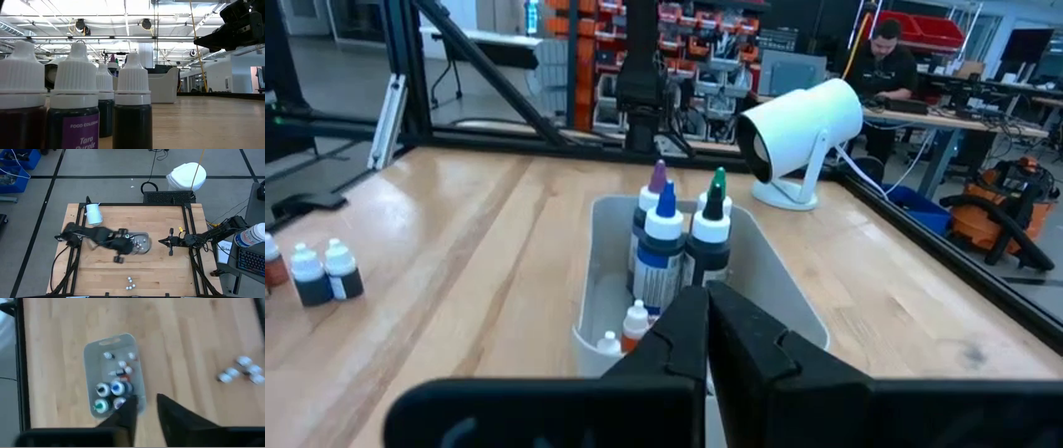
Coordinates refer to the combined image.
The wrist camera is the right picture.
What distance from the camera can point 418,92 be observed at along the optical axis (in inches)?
24.14

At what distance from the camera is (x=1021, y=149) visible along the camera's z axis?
3.32 metres

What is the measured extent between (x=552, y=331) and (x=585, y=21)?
7.710 feet

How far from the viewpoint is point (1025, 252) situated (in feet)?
7.84

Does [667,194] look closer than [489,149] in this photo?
Yes

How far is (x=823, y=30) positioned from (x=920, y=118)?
5.822 feet

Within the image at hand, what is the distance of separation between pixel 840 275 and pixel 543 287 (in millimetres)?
313

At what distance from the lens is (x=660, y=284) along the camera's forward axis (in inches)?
11.87

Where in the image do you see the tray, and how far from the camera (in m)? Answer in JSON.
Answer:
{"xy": [789, 287], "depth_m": 0.273}

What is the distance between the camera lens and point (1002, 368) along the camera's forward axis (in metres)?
0.34

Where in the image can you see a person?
(884,56)

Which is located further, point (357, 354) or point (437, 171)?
point (437, 171)

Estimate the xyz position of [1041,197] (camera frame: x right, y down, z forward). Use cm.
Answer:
(218.3, -16.6, 233.3)

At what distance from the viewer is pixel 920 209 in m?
2.58

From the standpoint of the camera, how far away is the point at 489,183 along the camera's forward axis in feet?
1.80

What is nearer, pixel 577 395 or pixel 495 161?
pixel 577 395

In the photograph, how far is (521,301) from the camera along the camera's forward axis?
1.118 feet

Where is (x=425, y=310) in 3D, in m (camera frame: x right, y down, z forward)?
(-0.190, 0.067, 0.316)

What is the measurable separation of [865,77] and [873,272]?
8.324 ft
